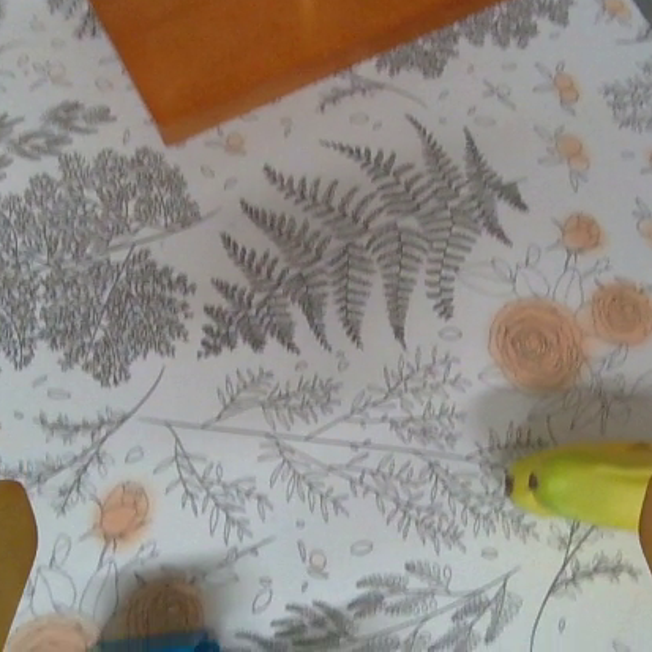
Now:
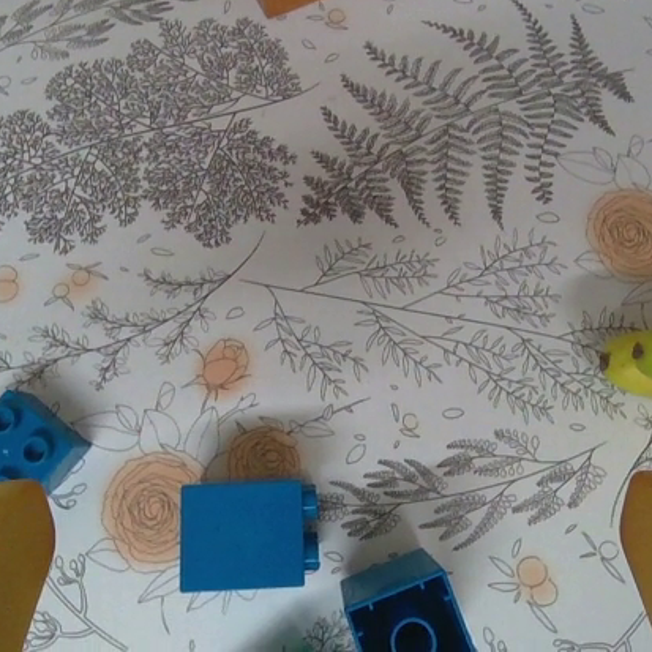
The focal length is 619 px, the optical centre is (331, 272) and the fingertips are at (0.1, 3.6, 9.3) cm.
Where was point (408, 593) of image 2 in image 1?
out of view
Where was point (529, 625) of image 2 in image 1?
out of view
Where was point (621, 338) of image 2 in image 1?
[527, 456]
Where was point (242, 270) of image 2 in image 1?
[141, 409]
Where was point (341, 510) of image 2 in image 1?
out of view
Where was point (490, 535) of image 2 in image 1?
out of view
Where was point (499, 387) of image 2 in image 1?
[408, 516]
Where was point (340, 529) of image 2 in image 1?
out of view
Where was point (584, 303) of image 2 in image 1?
[491, 420]
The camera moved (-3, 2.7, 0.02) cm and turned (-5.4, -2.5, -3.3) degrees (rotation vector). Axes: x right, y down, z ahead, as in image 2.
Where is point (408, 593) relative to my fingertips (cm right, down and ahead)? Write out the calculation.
Same point in image 1: out of view, so can't triangulate
Estimated depth ≈ 18.9 cm
Right of the camera = (x - centre x) · depth / focal length = (408 - 331) · 18.9 / 619 = 2.4 cm
Down from the camera = (y - centre y) · depth / focal length = (593 - 272) · 18.9 / 619 = 9.8 cm
Offset = (right, down, depth) - fingertips = (2.4, 9.8, 18.9) - (0.1, 3.6, 9.3) = (2.3, 6.2, 9.6) cm
Would closing now pinch that exact spot? no
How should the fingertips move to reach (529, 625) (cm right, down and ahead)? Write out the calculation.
Same point in image 1: out of view, so can't triangulate
Estimated depth ≈ 21.5 cm
Right of the camera ≈ 7.0 cm
Down from the camera ≈ 12.4 cm
Offset = (right, down, depth) - fingertips = (7.0, 12.4, 21.5) - (0.1, 3.6, 9.3) = (6.9, 8.8, 12.2) cm
Would closing now pinch that exact spot? no
